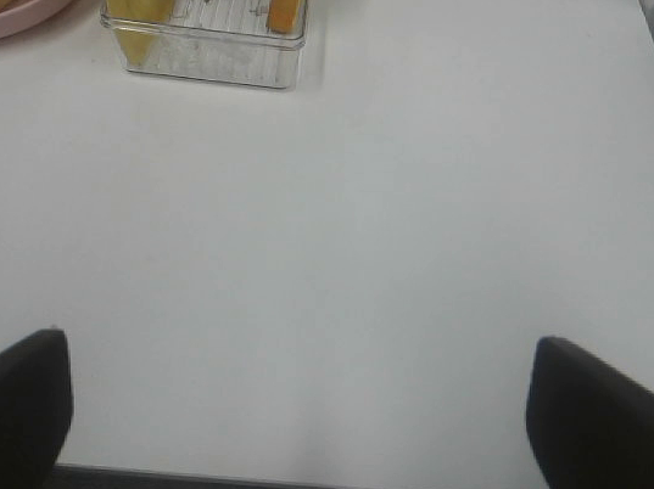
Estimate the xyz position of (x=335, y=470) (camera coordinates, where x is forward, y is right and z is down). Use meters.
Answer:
(0.309, 0.004, 0.112)

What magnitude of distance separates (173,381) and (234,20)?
0.904 feet

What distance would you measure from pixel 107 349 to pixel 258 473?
4.02 inches

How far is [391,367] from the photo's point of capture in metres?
0.337

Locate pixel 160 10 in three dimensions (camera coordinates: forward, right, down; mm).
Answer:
(442, -123, -173)

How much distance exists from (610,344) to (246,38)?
11.22 inches

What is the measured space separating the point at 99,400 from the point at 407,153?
24.1 cm

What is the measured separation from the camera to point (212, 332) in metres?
0.335

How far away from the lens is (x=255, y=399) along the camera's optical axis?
320mm

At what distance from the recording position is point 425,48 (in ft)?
1.508

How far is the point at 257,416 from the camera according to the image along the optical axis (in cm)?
31.7

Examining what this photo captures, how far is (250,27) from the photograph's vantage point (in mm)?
451

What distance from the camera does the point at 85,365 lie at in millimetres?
318

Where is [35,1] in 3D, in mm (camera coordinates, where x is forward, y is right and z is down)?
(402, -197, -164)

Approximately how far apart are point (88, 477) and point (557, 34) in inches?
17.52

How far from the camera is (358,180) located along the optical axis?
39.4 centimetres

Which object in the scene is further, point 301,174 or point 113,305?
point 301,174

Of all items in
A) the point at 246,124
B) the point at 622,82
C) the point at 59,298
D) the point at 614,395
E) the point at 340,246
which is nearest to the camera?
the point at 614,395

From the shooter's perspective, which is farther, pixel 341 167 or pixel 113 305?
pixel 341 167

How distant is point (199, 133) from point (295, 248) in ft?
0.349

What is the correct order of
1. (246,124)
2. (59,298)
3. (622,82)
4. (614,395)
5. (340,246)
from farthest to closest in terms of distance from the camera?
(622,82), (246,124), (340,246), (59,298), (614,395)

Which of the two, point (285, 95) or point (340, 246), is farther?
point (285, 95)

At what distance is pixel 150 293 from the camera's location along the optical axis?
341mm
